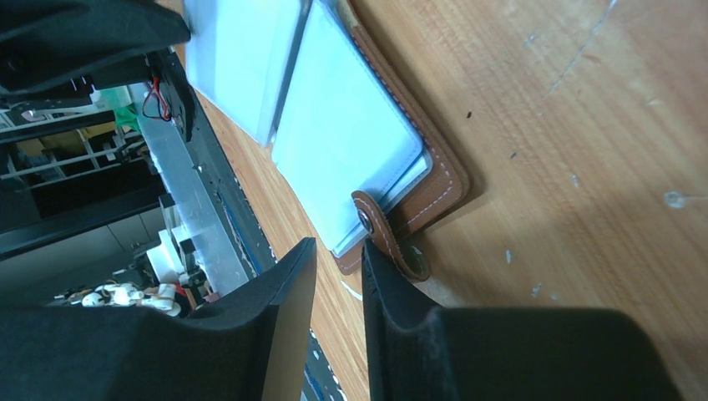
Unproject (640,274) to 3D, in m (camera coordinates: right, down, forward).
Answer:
(0.058, 0.015, 0.072)

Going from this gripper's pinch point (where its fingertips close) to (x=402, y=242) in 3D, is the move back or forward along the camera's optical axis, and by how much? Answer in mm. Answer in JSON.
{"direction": "back", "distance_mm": 19}

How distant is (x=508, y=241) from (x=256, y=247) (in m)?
0.268

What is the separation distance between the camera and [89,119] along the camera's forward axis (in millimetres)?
3831

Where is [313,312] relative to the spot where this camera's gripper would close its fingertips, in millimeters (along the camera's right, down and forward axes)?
(-21, 61, 106)

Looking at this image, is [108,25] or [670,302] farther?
[108,25]

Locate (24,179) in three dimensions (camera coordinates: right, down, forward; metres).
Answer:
(-3.623, -0.213, 3.953)

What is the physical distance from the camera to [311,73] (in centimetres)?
12.5

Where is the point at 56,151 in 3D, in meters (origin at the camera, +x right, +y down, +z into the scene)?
(-3.324, -0.527, 4.015)

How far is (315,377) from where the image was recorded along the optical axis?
31.8cm

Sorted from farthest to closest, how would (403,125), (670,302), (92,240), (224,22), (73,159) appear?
1. (73,159)
2. (92,240)
3. (224,22)
4. (403,125)
5. (670,302)

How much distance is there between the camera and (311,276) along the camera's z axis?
0.448 feet

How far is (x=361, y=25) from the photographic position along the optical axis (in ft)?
0.348

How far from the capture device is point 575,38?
6.6 cm

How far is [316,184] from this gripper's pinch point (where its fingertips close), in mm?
28

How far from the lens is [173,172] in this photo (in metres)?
0.609

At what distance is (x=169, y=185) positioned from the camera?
0.745 meters

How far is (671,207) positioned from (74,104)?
42.1 cm

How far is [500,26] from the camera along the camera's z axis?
0.077m

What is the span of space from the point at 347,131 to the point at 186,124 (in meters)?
0.279

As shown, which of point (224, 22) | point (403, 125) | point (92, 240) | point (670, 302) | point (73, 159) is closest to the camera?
point (670, 302)

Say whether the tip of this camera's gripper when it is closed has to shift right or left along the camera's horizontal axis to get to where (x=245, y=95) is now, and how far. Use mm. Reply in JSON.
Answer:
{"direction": "left", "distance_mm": 42}

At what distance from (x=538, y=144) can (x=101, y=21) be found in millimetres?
170

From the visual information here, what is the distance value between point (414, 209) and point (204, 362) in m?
0.077

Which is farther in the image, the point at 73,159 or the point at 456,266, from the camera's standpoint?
the point at 73,159
